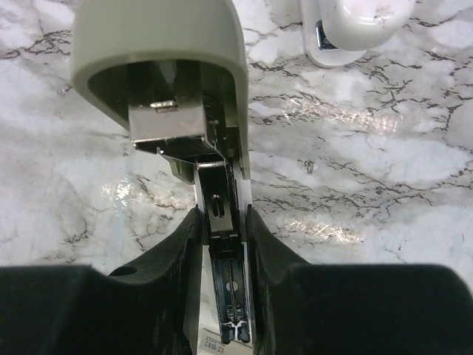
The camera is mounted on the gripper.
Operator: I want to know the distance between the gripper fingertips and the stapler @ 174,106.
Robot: About 9.5cm.
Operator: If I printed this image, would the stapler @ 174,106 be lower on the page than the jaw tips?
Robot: No.
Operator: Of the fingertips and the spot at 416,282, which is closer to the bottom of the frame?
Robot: The spot at 416,282.
